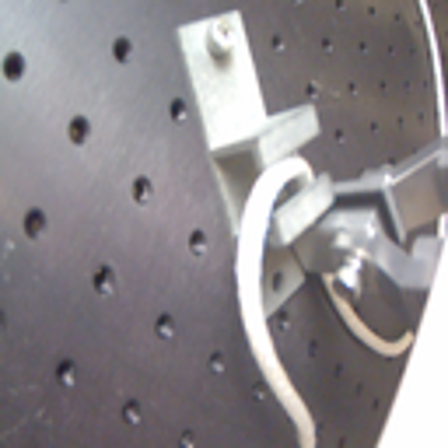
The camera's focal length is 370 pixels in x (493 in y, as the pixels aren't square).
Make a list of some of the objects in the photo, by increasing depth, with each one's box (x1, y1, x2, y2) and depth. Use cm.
- silver metal bracket: [178, 10, 332, 315], 11.0 cm
- silver screw: [206, 18, 234, 60], 12.1 cm
- white cable: [322, 273, 413, 357], 19.3 cm

